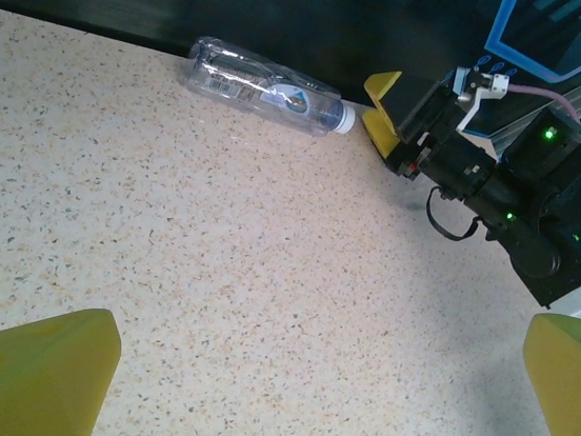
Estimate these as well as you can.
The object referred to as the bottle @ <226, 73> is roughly 18.1cm long.
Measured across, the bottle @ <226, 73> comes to 5.3cm.
